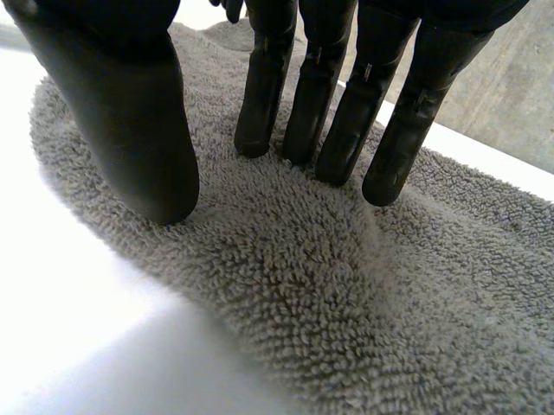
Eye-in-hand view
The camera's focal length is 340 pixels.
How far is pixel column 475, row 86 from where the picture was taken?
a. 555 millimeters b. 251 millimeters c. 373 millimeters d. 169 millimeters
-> a
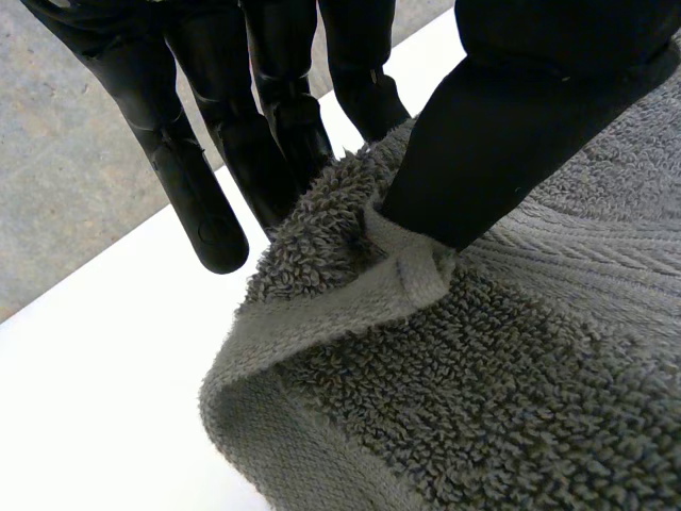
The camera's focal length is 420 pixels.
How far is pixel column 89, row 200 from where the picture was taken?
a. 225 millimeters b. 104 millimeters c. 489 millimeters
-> c
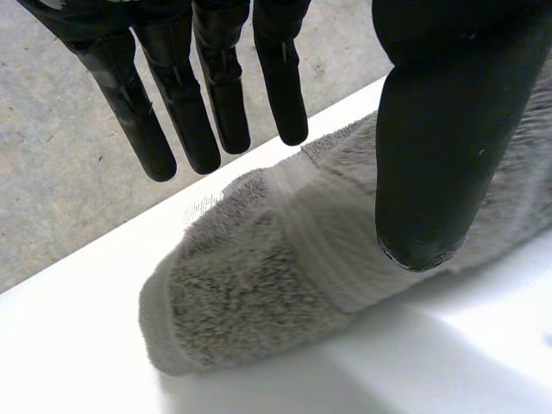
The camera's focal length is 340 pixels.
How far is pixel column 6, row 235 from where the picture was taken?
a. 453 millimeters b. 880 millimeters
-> a
